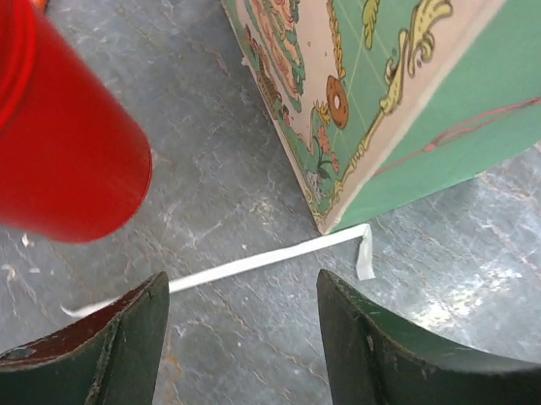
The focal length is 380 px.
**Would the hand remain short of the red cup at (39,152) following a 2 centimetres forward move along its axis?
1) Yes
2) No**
1

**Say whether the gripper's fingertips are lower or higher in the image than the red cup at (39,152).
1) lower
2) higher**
1

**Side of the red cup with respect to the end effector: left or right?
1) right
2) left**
2

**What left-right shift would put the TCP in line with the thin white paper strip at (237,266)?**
left by 0.5 centimetres

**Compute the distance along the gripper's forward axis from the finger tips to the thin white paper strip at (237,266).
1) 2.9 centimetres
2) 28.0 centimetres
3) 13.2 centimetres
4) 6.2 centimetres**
4

